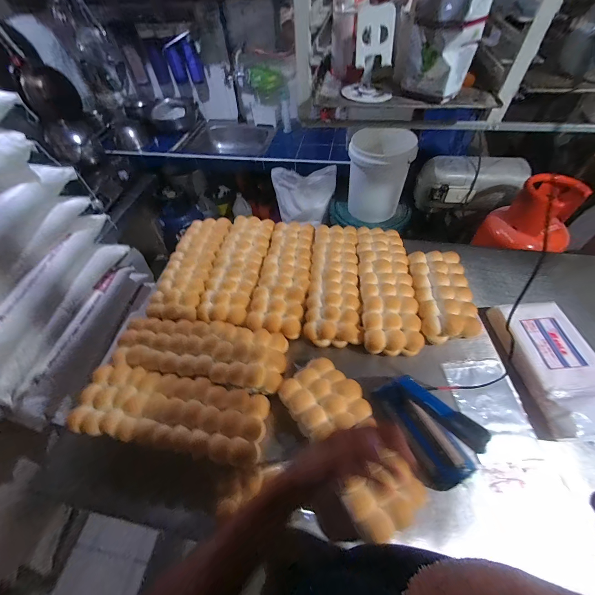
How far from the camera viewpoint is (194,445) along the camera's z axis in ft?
1.690

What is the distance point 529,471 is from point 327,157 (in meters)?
1.606

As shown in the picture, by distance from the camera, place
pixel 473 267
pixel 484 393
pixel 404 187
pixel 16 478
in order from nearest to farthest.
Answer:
pixel 484 393 < pixel 473 267 < pixel 16 478 < pixel 404 187

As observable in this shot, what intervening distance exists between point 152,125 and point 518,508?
8.608 ft

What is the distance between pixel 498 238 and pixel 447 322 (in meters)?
0.740

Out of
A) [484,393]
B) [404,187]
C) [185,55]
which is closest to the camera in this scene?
[484,393]

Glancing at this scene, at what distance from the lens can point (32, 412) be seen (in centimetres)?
92.8

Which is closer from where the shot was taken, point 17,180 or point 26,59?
point 17,180

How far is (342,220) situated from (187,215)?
3.793 feet

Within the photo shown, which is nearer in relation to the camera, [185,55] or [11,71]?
[11,71]

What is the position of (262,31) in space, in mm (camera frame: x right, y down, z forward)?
(-209, -1575, 1580)

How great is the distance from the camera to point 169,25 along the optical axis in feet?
5.283

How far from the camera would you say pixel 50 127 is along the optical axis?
1498mm

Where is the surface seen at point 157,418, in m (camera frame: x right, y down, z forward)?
(-0.284, 0.247, 0.542)

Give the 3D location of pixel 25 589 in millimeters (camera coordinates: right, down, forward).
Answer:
(-988, 1060, 968)

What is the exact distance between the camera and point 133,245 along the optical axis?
1824mm

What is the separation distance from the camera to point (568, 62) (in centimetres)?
55.9

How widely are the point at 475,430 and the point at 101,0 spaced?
254.3cm

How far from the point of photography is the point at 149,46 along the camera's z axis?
1.703 m

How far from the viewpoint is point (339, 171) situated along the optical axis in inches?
58.46

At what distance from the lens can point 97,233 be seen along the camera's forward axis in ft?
3.797

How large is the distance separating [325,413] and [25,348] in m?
1.058

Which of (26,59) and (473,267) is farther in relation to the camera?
(26,59)
